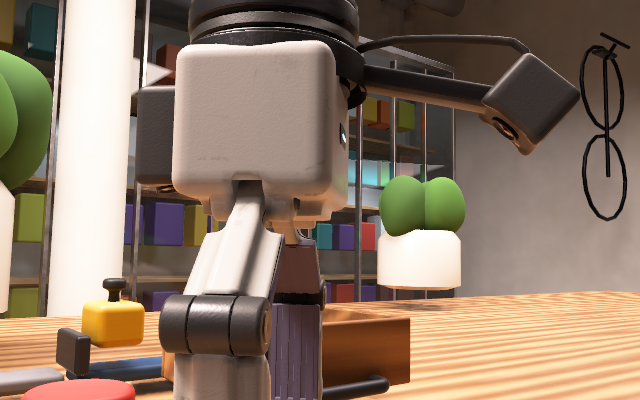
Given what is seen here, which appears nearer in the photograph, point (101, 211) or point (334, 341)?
point (334, 341)

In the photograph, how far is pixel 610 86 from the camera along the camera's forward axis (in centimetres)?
473.8

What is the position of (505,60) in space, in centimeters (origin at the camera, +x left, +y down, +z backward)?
(-179.7, -135.2, -556.6)

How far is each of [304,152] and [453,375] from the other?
0.544m

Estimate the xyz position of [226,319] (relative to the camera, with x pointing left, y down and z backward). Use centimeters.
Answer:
(2.3, 2.9, -14.1)

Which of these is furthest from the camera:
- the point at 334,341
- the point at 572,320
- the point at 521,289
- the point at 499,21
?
the point at 499,21

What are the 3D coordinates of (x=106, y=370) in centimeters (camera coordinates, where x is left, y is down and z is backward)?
(19.4, 15.5, -52.3)

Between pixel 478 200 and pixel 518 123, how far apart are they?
571.1 centimetres

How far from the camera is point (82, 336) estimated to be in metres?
0.500

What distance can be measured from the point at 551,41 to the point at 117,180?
14.861 feet

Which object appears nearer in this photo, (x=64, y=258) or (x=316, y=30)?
(x=316, y=30)

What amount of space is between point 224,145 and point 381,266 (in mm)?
1349

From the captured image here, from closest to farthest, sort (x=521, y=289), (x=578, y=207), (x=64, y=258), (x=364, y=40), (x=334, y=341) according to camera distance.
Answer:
(x=334, y=341) → (x=64, y=258) → (x=364, y=40) → (x=578, y=207) → (x=521, y=289)

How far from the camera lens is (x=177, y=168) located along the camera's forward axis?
0.180m

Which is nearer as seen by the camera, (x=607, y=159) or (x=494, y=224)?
(x=607, y=159)

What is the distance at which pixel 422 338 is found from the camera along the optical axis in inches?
37.11

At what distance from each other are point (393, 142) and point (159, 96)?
3.982 meters

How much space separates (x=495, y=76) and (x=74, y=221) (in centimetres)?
476.8

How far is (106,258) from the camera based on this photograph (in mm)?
1815

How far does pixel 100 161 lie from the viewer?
71.66 inches

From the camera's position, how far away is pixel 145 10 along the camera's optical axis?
304.1 cm

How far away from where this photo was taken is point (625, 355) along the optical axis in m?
0.810

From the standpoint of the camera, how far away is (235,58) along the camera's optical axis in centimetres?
18.1
